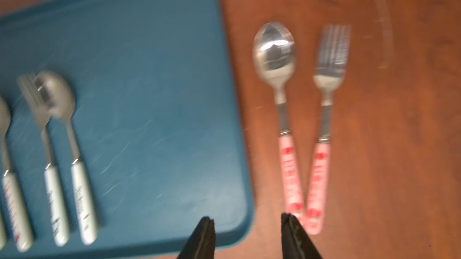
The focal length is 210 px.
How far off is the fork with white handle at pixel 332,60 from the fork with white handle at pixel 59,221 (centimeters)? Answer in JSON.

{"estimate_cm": 33.1}

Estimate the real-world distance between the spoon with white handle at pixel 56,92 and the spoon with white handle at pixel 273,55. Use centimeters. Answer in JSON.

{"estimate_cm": 24.0}

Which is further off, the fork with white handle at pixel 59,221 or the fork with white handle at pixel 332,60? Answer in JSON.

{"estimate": "fork with white handle at pixel 59,221"}

